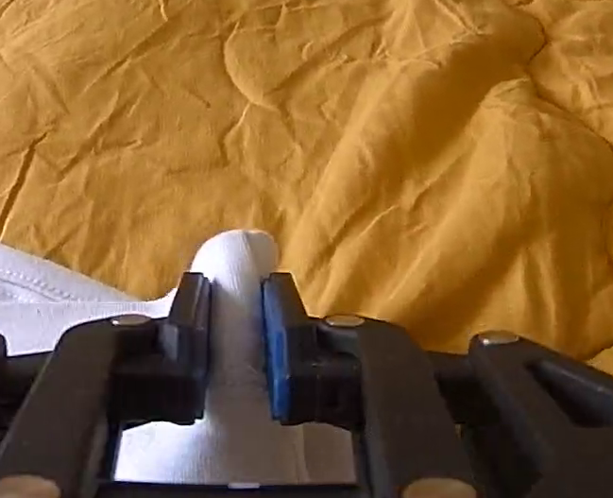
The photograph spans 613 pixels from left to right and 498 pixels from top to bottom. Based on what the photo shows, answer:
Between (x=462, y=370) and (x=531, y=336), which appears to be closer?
(x=462, y=370)

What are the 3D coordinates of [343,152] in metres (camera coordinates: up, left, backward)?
(0.035, -0.014, -0.256)

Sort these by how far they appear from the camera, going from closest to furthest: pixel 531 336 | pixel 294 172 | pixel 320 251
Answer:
pixel 531 336 → pixel 320 251 → pixel 294 172

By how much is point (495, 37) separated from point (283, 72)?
98mm

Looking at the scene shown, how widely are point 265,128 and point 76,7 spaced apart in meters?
0.149

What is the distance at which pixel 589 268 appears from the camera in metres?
0.203

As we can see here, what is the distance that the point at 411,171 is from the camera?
9.75 inches

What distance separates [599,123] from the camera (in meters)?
0.263

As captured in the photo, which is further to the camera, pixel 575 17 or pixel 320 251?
pixel 575 17

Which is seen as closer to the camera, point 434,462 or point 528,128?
point 434,462

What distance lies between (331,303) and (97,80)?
167mm

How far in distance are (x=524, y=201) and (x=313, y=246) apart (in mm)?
69

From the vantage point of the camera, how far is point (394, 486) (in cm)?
6.3

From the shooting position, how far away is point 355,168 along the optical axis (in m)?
0.248

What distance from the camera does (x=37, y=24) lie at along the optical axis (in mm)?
338

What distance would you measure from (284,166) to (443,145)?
0.195 ft

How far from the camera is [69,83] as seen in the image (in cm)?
30.0

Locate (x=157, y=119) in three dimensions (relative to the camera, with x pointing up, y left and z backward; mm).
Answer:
(53, 61, -282)

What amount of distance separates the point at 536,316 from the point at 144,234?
0.130 meters

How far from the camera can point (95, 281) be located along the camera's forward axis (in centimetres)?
21.0

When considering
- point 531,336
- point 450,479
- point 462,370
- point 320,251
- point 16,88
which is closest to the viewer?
point 450,479

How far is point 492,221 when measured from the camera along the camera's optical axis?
8.34 inches

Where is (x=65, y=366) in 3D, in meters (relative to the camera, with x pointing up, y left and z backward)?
(-0.015, 0.029, -0.082)
